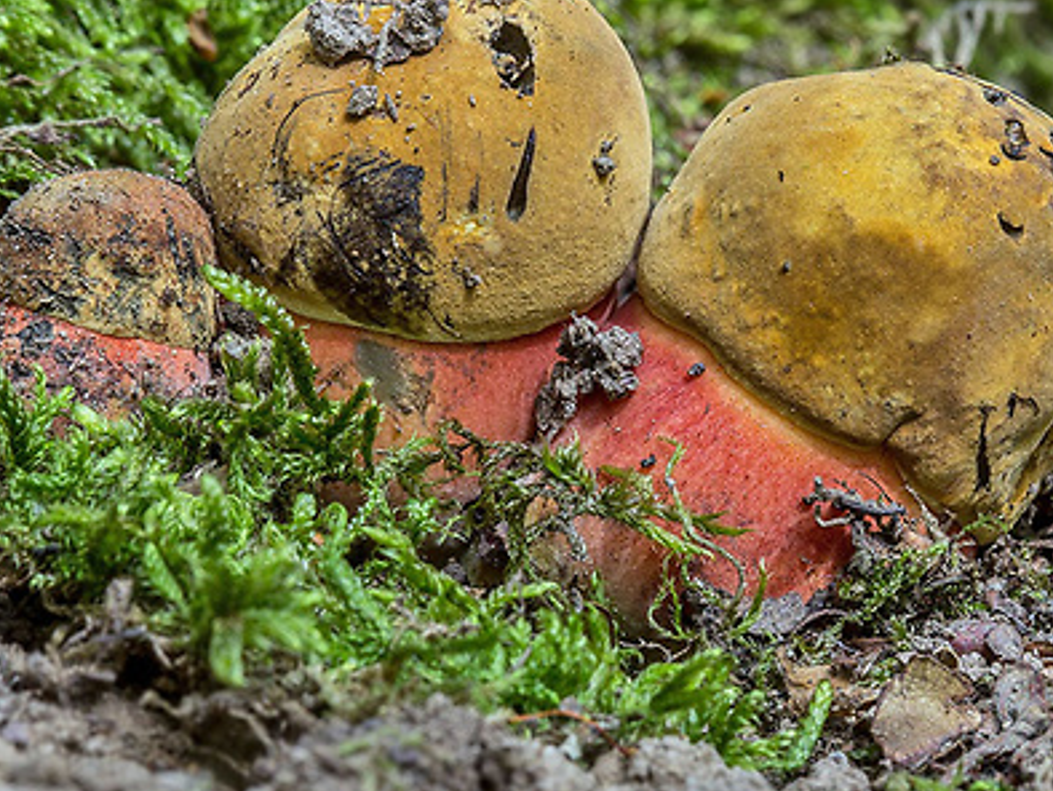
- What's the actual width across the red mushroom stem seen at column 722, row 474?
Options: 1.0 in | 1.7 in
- 1.0 in
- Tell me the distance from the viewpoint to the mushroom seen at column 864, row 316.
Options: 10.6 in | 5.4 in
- 5.4 in
